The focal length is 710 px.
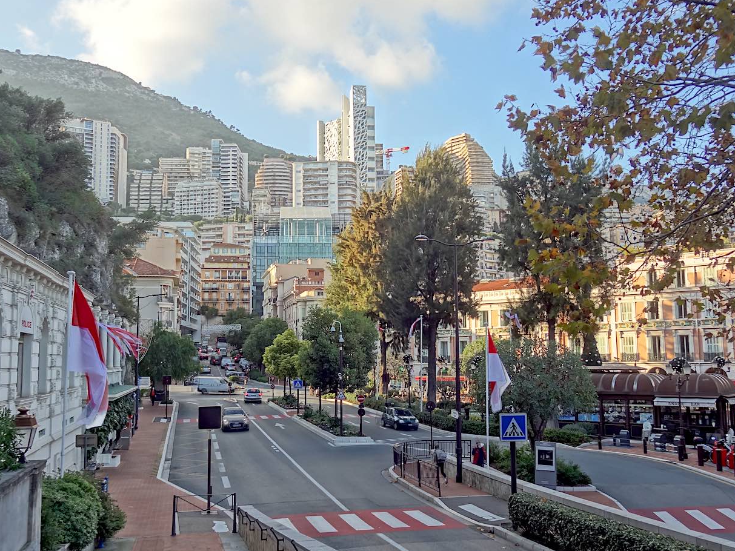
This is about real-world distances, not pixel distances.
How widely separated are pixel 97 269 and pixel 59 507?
30702mm

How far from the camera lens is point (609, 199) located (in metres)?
8.60

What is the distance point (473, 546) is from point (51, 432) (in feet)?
39.4

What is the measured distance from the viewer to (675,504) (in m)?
20.8

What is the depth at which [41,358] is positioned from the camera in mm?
18947

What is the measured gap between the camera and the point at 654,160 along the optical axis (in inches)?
372

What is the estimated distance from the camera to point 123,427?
118ft

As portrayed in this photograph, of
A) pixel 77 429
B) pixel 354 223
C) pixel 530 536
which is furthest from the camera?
pixel 354 223

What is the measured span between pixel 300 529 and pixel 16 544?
998 centimetres

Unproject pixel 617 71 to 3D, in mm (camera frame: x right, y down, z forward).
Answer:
(3153, -2575, 8968)

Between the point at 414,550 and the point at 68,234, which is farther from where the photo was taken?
the point at 68,234

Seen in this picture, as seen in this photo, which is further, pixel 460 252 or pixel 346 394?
pixel 346 394

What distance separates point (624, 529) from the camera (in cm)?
1247

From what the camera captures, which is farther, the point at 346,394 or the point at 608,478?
the point at 346,394

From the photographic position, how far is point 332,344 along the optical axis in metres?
47.1

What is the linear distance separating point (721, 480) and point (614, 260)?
1877 cm

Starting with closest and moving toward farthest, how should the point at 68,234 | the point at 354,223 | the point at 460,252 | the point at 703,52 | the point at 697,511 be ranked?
the point at 703,52, the point at 697,511, the point at 68,234, the point at 460,252, the point at 354,223

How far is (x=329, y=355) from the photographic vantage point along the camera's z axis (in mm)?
46685

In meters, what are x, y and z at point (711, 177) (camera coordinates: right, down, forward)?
(4.43, -1.26, 9.14)

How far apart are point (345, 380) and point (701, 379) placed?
21798 mm

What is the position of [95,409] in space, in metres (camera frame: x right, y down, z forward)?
(-6.26, 3.09, 16.26)

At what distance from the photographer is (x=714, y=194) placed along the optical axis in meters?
9.10

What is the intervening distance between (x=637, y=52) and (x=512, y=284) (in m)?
57.6
